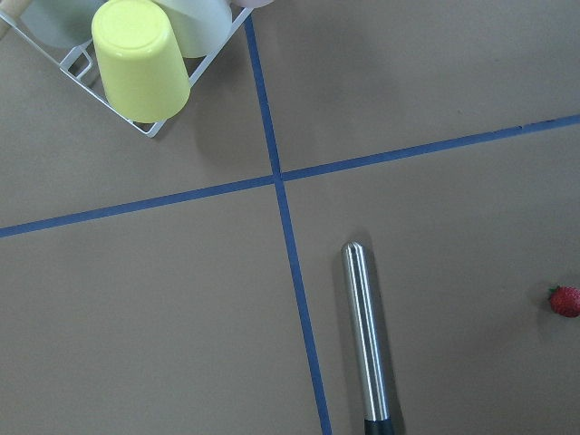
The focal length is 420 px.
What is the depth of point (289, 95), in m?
0.462
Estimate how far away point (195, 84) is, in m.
0.468
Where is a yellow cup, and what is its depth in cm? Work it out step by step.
Pixel: (143, 74)
Opposite edges: (100, 68), (178, 50)
Size in the image = √((178 − 100)² + (68 − 50)²) = 80 px
Actual size ≈ 6.2 cm
Depth = focal length × actual size / size in the image = 420 × 6.2 / 80 = 32.5 cm
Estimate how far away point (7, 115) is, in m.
0.472
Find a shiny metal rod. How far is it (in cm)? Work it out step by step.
Pixel: (353, 253)
Opposite edges: (354, 333), (376, 330)
Size in the image = √((376 − 354)² + (333 − 330)²) = 22 px
Actual size ≈ 2.2 cm
Depth = focal length × actual size / size in the image = 420 × 2.2 / 22 = 42.0 cm
